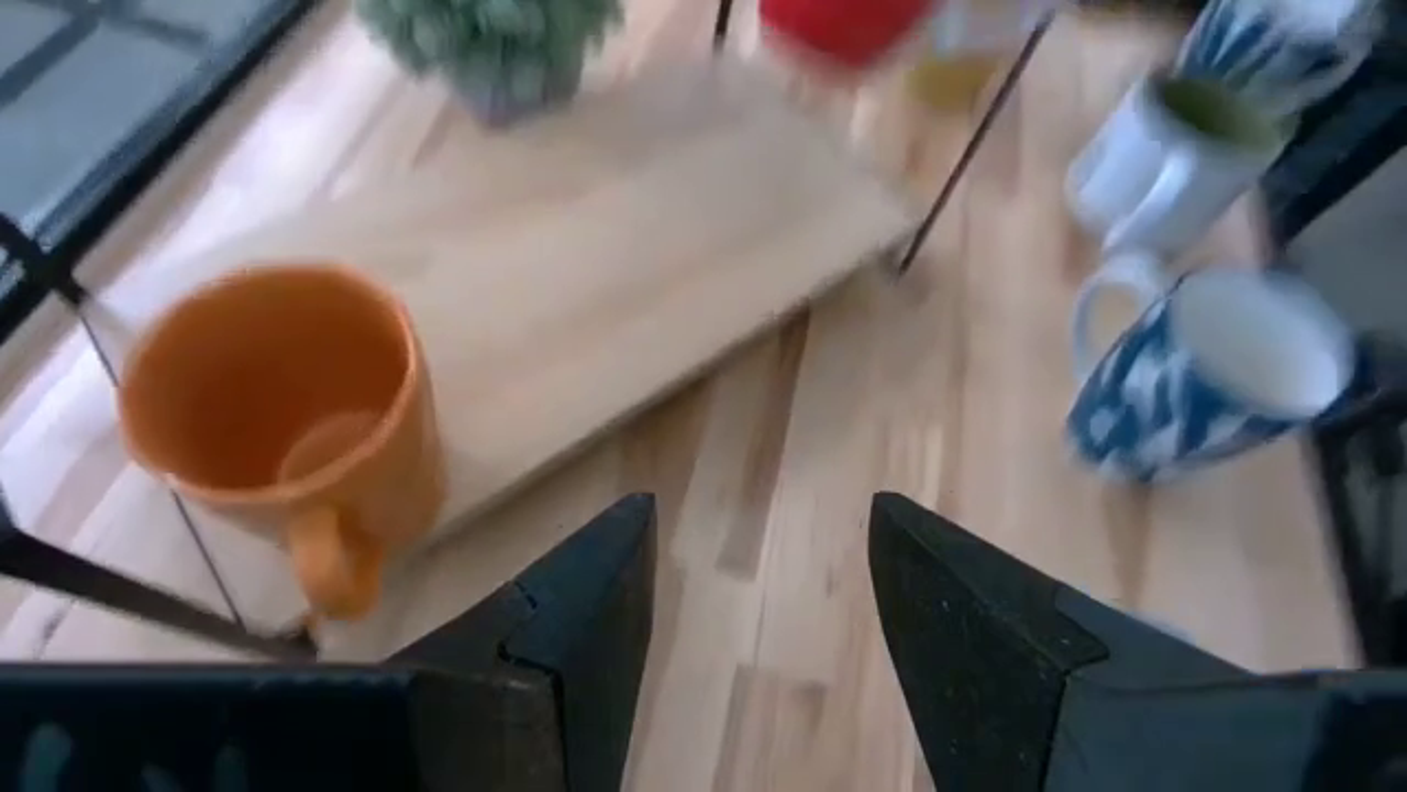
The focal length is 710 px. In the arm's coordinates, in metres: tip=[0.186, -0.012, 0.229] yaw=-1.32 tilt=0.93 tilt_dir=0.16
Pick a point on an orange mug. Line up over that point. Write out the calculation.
Orange mug: at (278, 430)
Spot straight below the gripper: (667, 740)
Error right in the image ~ -0.166 m
Error up in the image ~ 0.101 m
Image right, in the arm's axes = (cos(yaw), sin(yaw)) = (cos(-1.32), sin(-1.32)) = (0.248, -0.969)
Image up, in the arm's axes = (-sin(yaw), cos(yaw)) = (0.969, 0.248)
Move = error right * image right + error up * image up = -0.166 * (0.248, -0.969) + 0.101 * (0.969, 0.248) = (0.057, 0.186) m
Goal = tip + move = (0.186, -0.012) + (0.057, 0.186) = (0.243, 0.174) m
Length of the move = sqrt(0.057**2 + 0.186**2) = 0.195 m
Lined up before moving (within 0.02 m)? 0.195 >= 0.02, so no
